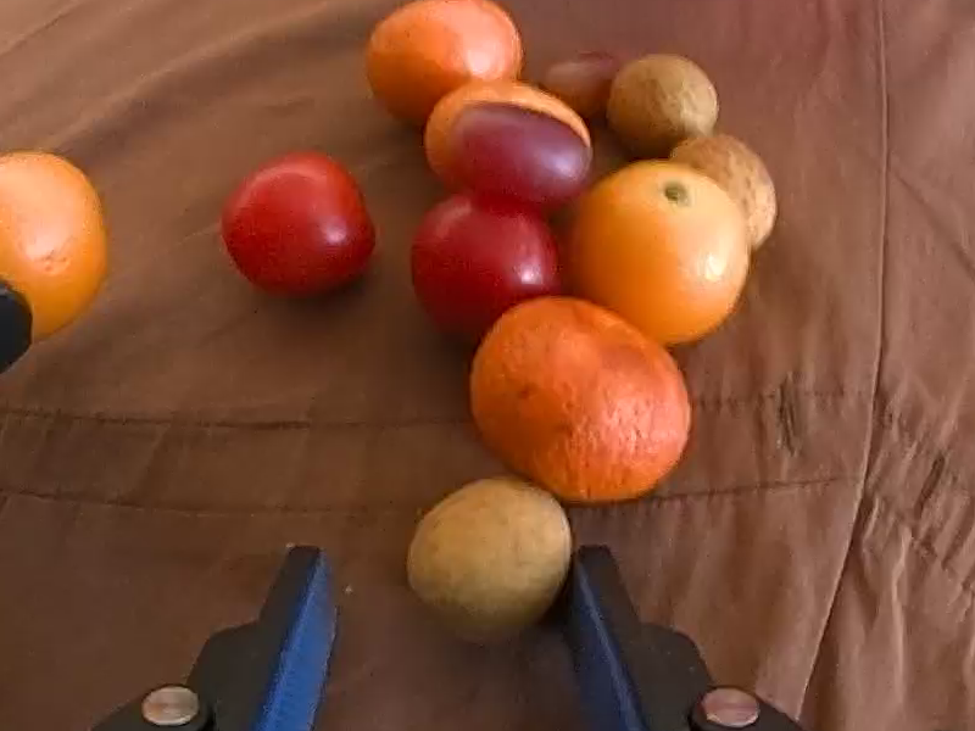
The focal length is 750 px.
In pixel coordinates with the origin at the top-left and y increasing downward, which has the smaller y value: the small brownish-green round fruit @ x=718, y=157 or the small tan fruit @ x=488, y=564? the small brownish-green round fruit
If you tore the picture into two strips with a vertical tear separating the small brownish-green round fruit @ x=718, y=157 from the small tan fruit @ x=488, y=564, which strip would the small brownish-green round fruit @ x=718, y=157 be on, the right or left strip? right
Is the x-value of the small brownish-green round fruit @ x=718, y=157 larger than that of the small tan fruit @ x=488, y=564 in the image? yes
